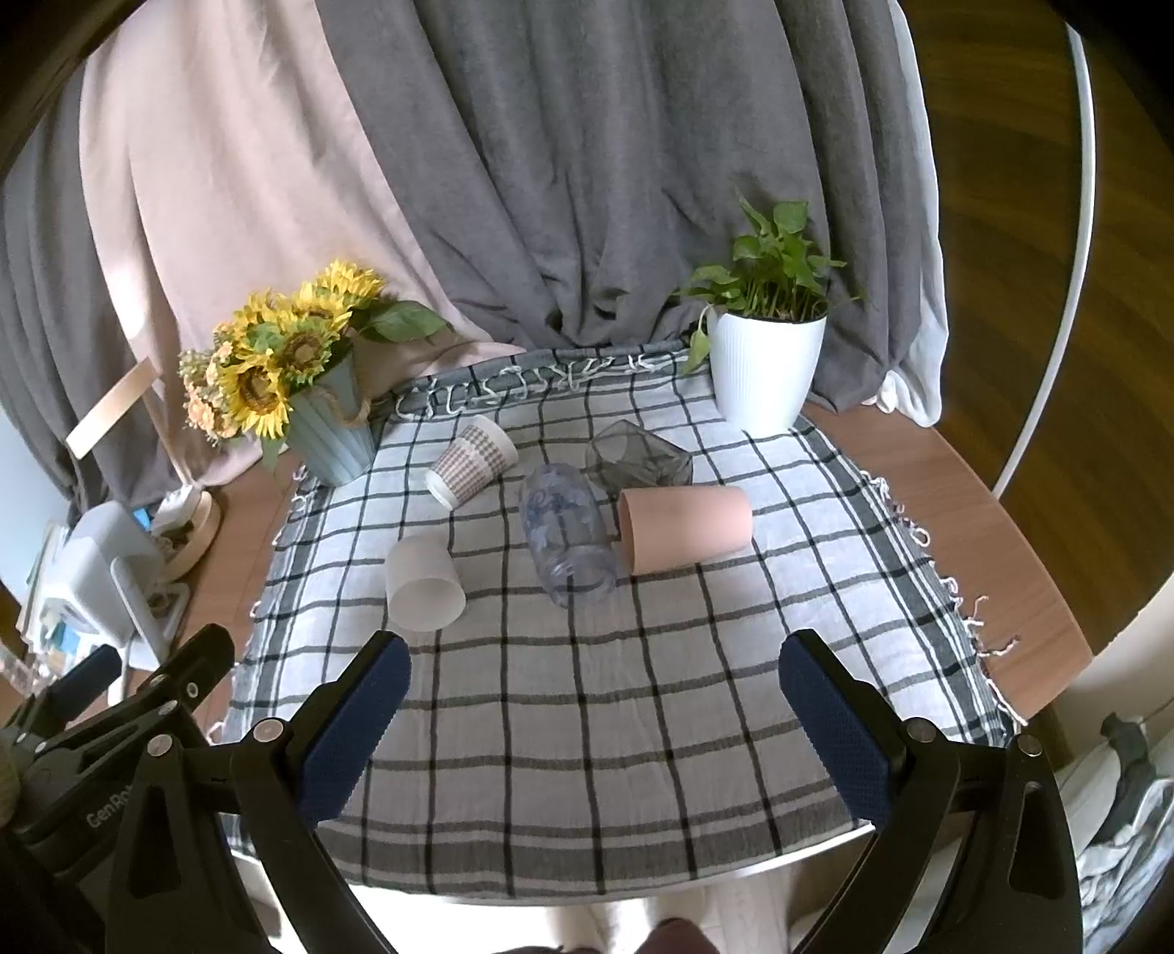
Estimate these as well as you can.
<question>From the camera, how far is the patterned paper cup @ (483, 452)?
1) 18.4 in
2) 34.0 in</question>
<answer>1)</answer>
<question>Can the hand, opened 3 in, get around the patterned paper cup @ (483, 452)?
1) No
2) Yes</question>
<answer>2)</answer>
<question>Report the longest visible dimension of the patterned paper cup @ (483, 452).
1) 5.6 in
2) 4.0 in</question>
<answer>2)</answer>
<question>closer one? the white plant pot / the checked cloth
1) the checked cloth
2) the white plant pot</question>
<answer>1)</answer>
